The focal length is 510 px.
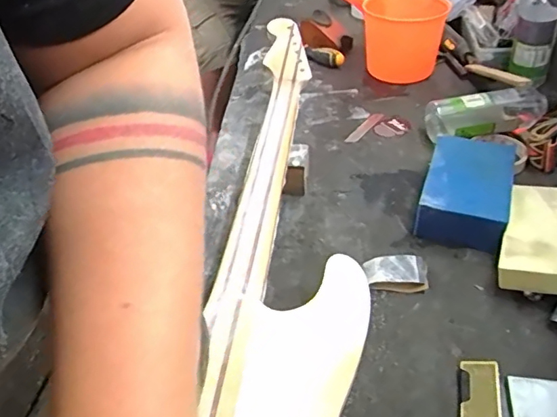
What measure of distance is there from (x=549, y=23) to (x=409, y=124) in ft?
0.870

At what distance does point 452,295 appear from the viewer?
0.580 meters

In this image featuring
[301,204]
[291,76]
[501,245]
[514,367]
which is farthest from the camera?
[291,76]

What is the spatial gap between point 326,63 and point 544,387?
737 mm

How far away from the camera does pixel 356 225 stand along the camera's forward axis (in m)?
0.676

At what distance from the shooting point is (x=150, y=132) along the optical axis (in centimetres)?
25.3

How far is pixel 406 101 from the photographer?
90.0 centimetres

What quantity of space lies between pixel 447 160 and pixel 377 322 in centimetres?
24.8

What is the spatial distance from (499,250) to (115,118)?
48.2cm

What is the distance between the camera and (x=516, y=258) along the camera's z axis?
0.550 meters

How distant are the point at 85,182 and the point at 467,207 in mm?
475

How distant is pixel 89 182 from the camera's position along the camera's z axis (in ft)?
0.800

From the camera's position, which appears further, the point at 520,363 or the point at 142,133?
the point at 520,363

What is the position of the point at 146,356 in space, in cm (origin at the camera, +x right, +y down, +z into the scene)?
(-5.6, 6.3, 21.8)

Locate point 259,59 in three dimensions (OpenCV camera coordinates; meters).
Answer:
(-0.041, -0.316, 1.078)

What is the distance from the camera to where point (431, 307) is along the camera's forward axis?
1.877ft

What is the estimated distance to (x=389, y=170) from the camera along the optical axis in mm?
754

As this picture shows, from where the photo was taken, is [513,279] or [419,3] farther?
[419,3]

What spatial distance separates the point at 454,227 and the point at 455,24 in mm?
632

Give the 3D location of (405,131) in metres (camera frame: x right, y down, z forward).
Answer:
(0.207, -0.125, 0.831)

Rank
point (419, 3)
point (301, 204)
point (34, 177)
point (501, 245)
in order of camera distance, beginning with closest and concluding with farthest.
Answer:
1. point (34, 177)
2. point (501, 245)
3. point (301, 204)
4. point (419, 3)

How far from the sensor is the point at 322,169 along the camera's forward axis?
0.771 metres

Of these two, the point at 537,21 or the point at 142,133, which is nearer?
the point at 142,133
